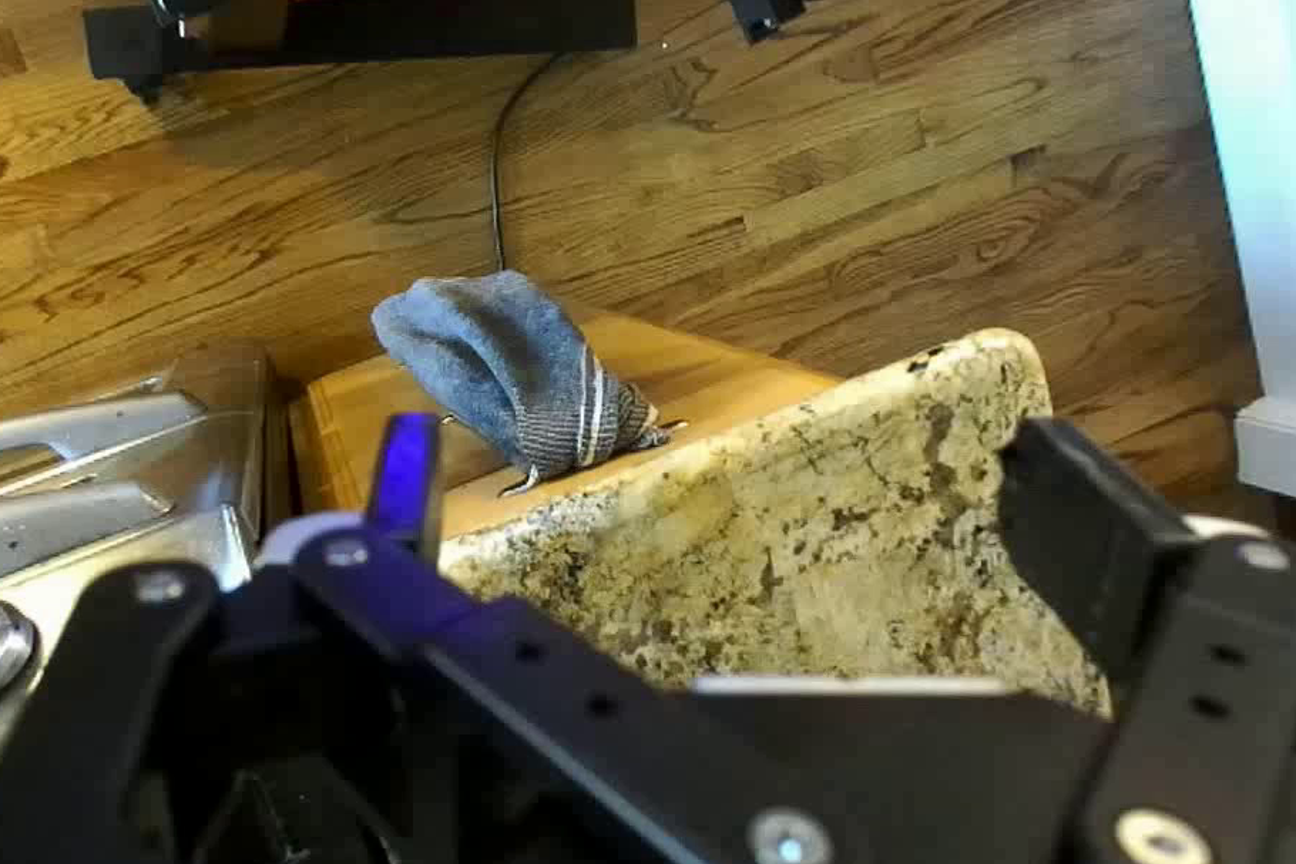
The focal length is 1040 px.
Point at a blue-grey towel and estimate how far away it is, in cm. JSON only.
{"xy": [479, 332], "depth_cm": 78.7}
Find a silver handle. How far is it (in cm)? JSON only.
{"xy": [80, 429], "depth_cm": 84.5}
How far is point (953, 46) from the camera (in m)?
1.602
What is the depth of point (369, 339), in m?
1.457
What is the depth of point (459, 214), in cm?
145.4
